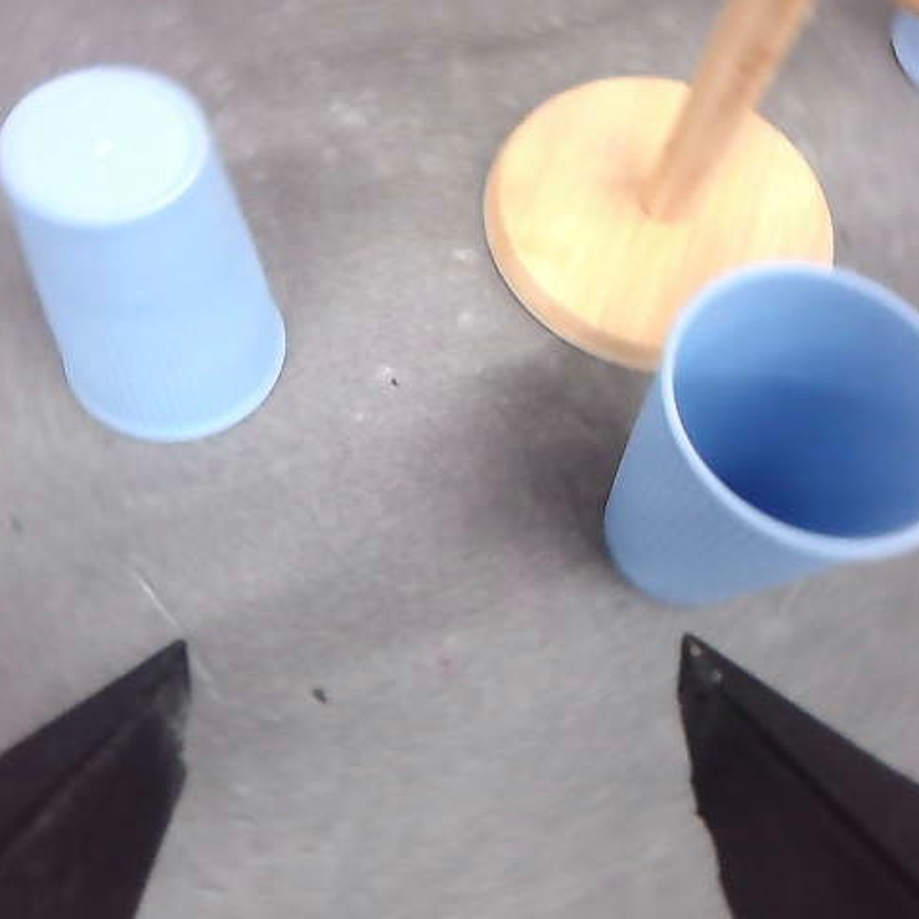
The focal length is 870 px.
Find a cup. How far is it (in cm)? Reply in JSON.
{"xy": [805, 439], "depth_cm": 29.6}
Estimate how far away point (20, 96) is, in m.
0.392
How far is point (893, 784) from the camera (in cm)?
8.7
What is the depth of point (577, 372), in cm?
35.5
